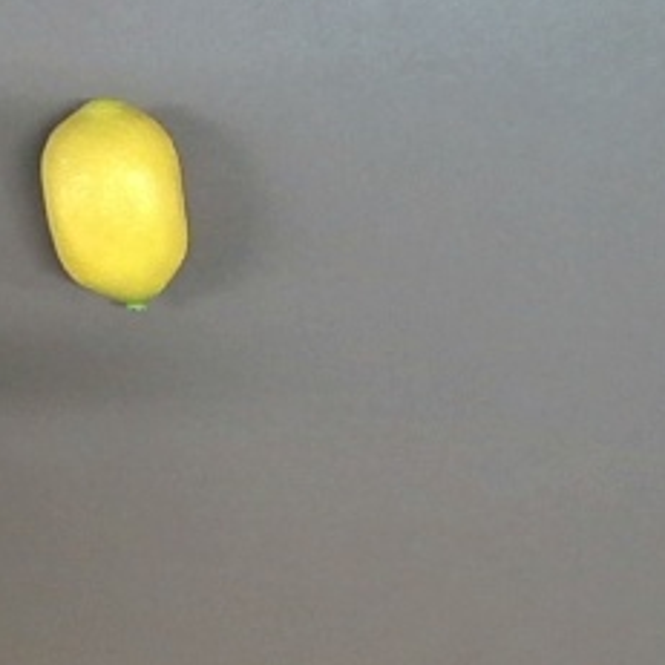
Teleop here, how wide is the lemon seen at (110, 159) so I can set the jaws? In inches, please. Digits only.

2.2

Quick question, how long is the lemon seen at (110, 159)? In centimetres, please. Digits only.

8.6

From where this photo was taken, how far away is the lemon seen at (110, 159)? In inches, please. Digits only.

17.7

